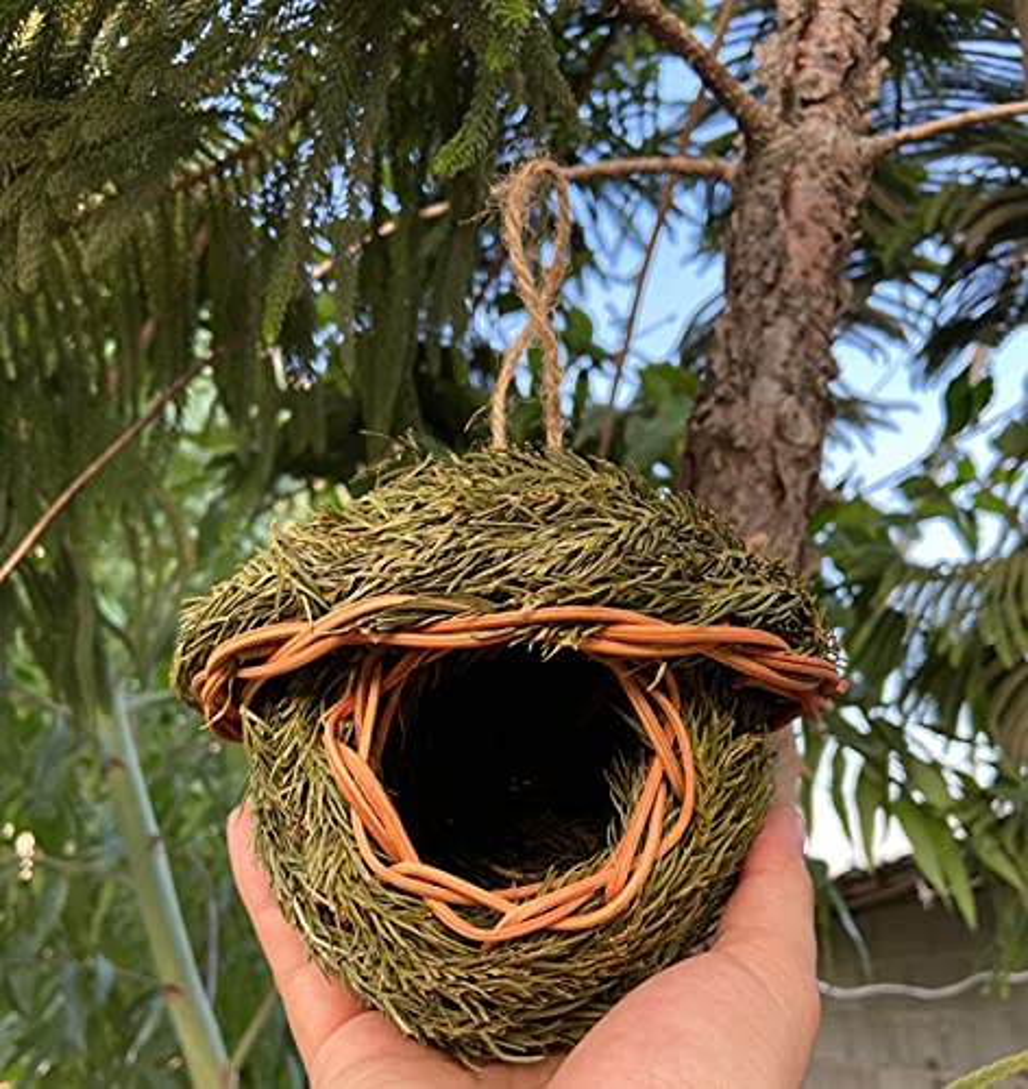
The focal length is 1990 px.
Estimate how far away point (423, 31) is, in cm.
54.1
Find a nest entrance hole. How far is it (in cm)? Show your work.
Position in the image: (510, 763)
Edges: (397, 809), (626, 717)
Size in the image = √((626 - 397)² + (809 - 717)²) = 247 px
Physical size ≈ 5.5 cm
Distance from the camera = focal length × physical size / size in the image = 1990 × 5.5 / 247 = 44.3 cm
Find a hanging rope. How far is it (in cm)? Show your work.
Position in the image: (534, 292)
Edges: (536, 160), (547, 449)
Size in the image = √((547 - 536)² + (449 - 160)²) = 289 px
Physical size ≈ 6.1 cm
Distance from the camera = focal length × physical size / size in the image = 1990 × 6.1 / 289 = 42.0 cm
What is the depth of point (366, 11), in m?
0.47
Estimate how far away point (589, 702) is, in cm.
44.0
